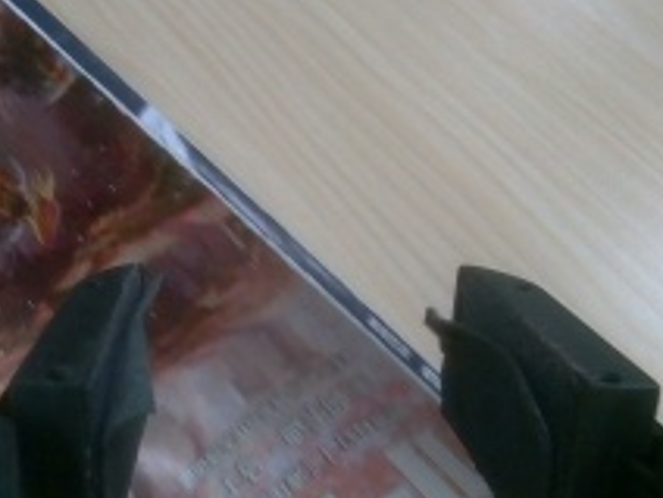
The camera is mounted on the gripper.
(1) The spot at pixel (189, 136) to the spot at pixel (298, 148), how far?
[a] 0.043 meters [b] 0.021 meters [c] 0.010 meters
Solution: [a] 0.043 meters
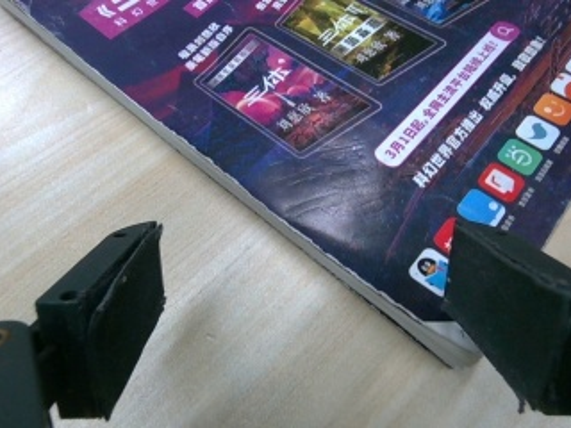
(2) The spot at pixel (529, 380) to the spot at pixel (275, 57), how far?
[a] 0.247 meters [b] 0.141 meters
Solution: [b] 0.141 meters
